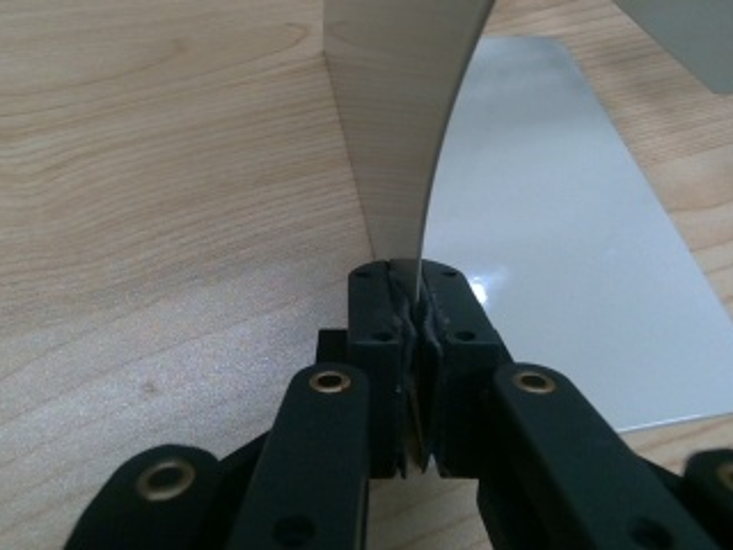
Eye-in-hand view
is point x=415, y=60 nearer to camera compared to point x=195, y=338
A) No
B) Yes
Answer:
B
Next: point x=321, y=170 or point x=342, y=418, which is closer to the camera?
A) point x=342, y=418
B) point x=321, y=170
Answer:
A
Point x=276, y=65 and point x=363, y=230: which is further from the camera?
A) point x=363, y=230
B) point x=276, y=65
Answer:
B
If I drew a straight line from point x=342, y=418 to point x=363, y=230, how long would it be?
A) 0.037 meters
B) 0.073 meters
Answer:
B
